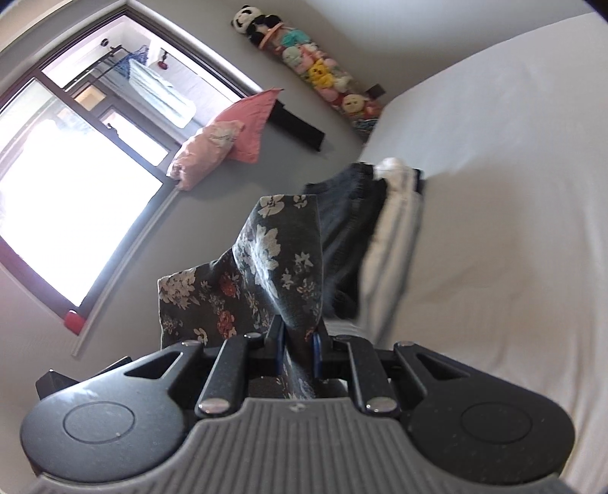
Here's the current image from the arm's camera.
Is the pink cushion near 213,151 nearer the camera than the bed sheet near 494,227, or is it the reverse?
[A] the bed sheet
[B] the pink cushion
A
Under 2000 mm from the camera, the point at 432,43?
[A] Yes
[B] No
A
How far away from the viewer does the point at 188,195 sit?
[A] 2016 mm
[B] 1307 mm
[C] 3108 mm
B
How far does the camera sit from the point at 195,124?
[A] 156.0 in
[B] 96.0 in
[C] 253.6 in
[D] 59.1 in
B
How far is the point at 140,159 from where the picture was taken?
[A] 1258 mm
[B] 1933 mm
A
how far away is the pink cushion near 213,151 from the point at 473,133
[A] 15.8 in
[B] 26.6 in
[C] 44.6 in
C
